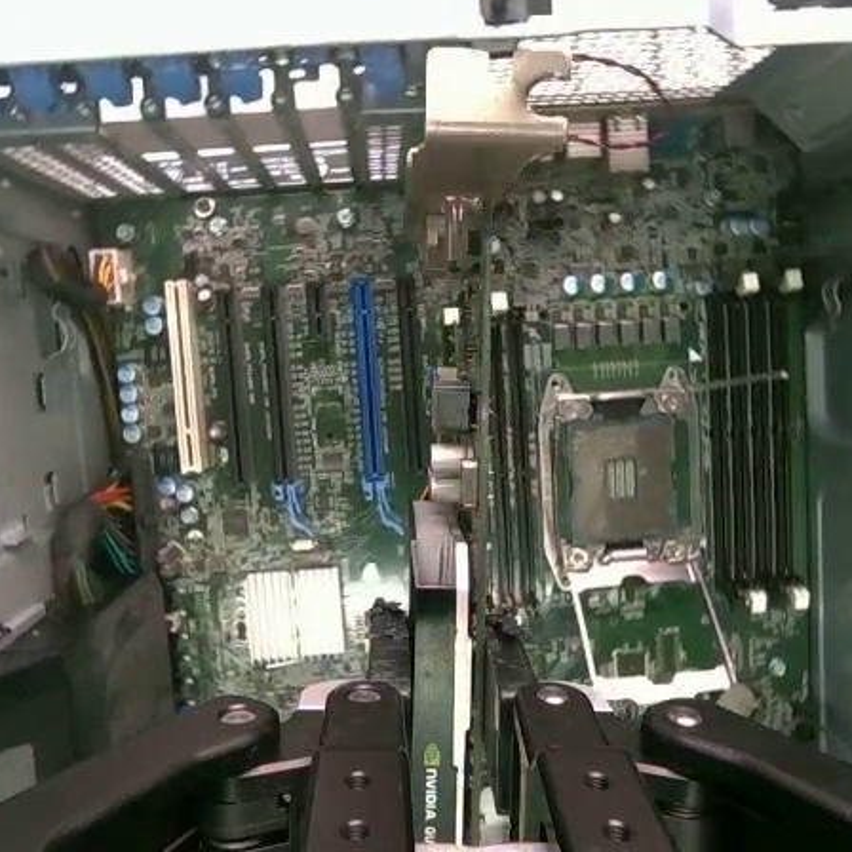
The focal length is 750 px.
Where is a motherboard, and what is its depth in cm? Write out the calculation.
Position in the image: (316, 381)
Endpoints: (124, 437), (801, 422)
Size in the image = √((801 − 124)² + (437 − 422)²) = 677 px
Real size ≈ 31.6 cm
Depth = focal length × real size / size in the image = 750 × 31.6 / 677 = 35.0 cm
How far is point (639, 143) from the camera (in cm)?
31.4
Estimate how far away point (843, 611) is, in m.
0.337
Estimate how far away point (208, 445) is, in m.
0.344
